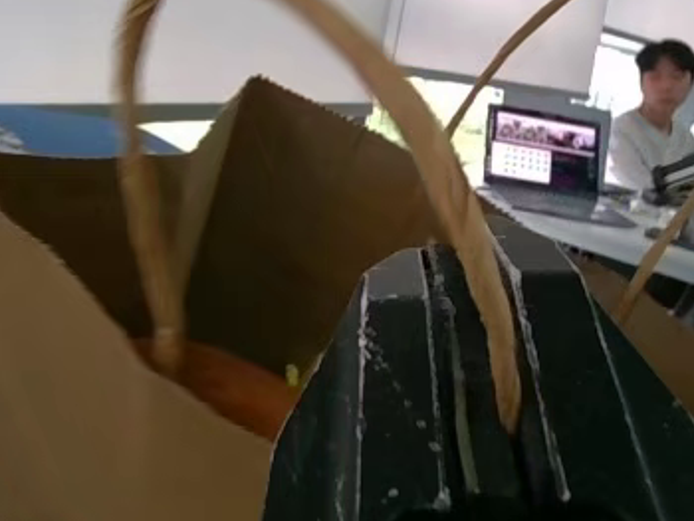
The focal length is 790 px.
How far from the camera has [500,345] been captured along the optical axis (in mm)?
66

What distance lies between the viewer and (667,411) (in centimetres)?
6.2

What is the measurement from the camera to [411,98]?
0.071m

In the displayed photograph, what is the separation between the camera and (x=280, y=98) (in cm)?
29.5

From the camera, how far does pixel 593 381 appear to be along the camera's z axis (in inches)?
2.47

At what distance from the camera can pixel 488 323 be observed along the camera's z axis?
0.222 ft

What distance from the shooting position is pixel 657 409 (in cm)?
6.2
